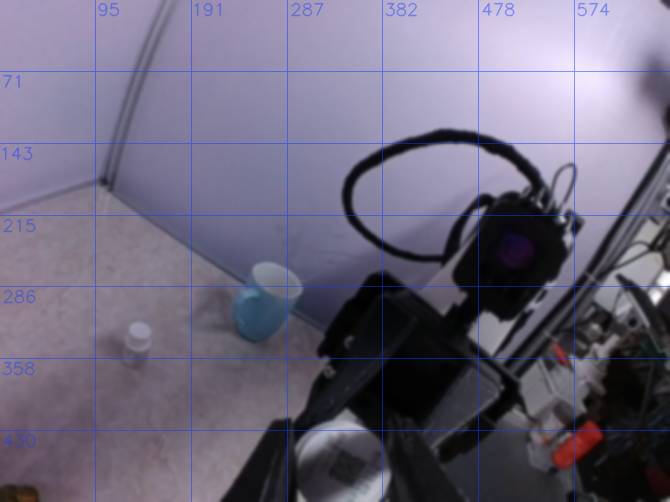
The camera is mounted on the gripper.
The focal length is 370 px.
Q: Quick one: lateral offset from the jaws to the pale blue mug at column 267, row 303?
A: Left by 9.8 cm
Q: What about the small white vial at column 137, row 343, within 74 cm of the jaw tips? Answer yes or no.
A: Yes
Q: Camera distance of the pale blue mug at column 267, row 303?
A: 52.5 cm
